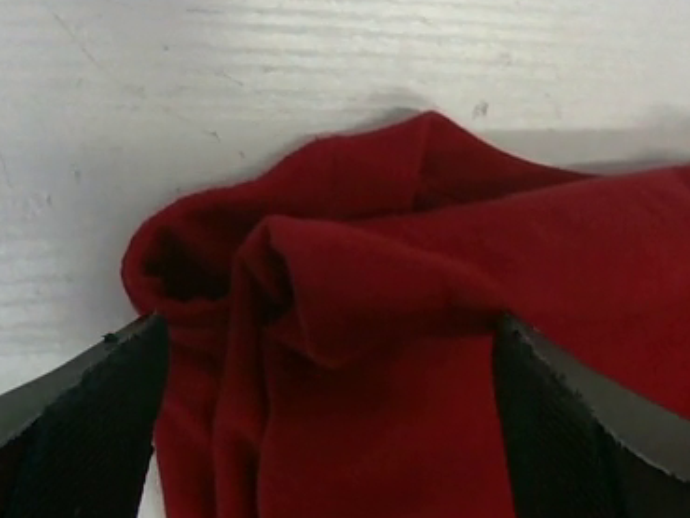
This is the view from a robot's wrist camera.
Prompt: Would you say the spot at (306, 118) or the spot at (633, 444) is farther from the camera?
Response: The spot at (306, 118).

Prompt: Between the spot at (349, 114) and the spot at (336, 463), how far is it? [inches]
Response: Roughly 3.2 inches.

Prompt: Distance of the spot at (597, 53) from the lens? [inches]
Response: Roughly 7.2 inches.

Prompt: Give me the range from the camera to the spot at (532, 181). [inches]
Response: Roughly 7.2 inches.

